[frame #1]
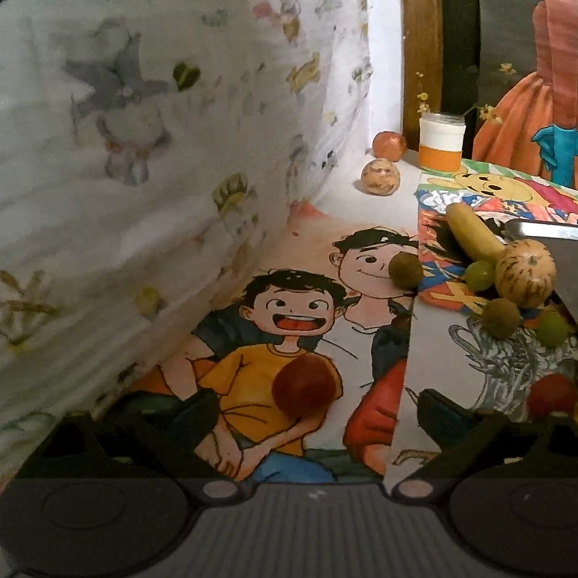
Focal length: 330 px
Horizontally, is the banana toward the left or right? right
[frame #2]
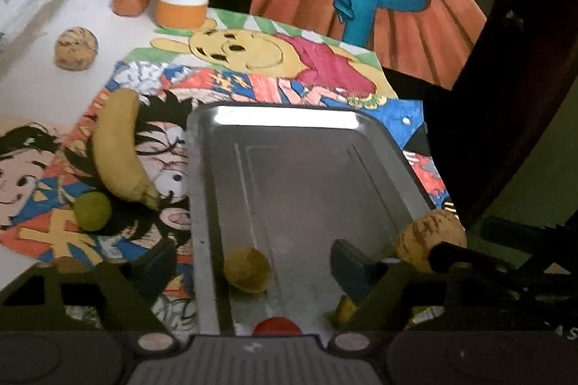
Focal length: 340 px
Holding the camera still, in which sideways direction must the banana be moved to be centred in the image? right
